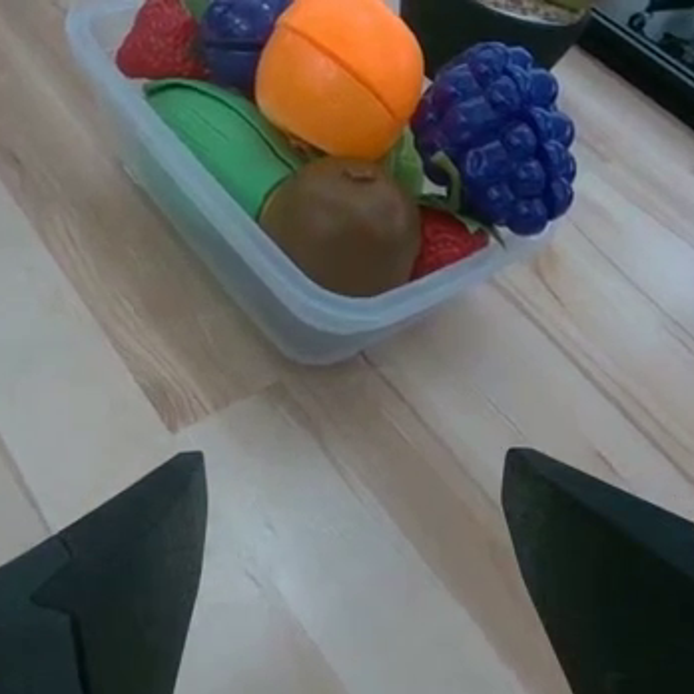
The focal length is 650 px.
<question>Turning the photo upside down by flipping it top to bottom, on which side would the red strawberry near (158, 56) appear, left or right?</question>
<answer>left</answer>
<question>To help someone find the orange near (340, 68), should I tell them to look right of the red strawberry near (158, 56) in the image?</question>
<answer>yes</answer>
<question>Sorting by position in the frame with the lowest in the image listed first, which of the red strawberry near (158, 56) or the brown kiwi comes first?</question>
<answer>the brown kiwi</answer>
